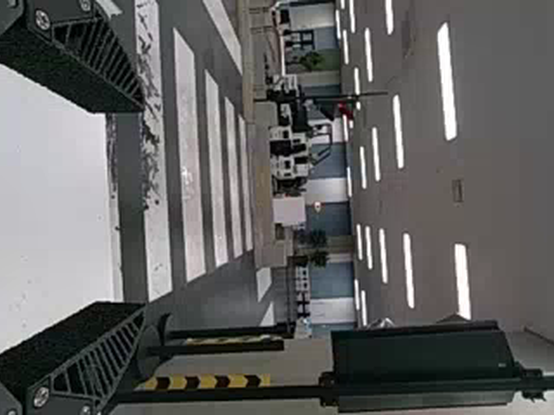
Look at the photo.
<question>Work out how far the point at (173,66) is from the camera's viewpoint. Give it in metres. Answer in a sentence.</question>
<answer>Looking through the camera, the point at (173,66) is about 3.276 metres away.</answer>
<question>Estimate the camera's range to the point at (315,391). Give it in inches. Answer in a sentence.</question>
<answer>Looking through the camera, the point at (315,391) is about 58.0 inches away.</answer>
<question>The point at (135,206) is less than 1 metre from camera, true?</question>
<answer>nope</answer>
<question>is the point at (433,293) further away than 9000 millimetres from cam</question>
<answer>nope</answer>
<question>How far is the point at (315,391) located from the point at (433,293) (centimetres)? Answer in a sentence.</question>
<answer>The point at (315,391) and the point at (433,293) sit about 415.9 centimetres from each other.</answer>
